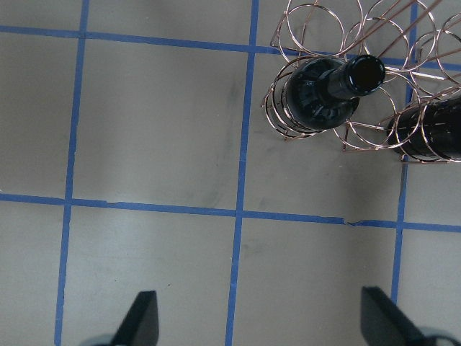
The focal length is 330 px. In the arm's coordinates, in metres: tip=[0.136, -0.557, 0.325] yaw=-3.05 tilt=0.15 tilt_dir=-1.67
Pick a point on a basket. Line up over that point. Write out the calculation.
Basket: at (338, 21)
Going straight down, the gripper lands at: (235, 225)
Offset right in the image ≈ 0.144 m
Offset up in the image ≈ 0.278 m
Image right, in the arm's axes = (cos(yaw), sin(yaw)) = (cos(-3.05), sin(-3.05)) = (-0.996, -0.091)
Image up, in the arm's axes = (-sin(yaw), cos(yaw)) = (0.091, -0.996)
Move = offset right * image right + offset up * image up = 0.144 * (-0.996, -0.091) + 0.278 * (0.091, -0.996) = (-0.118, -0.290) m
Goal = tip + move = (0.136, -0.557) + (-0.118, -0.290) = (0.018, -0.847) m
Distance to move = sqrt((-0.118)^2 + (-0.290)^2) = 0.313 m
Lined up already (within 0.02 m)? 0.313 >= 0.02, so no
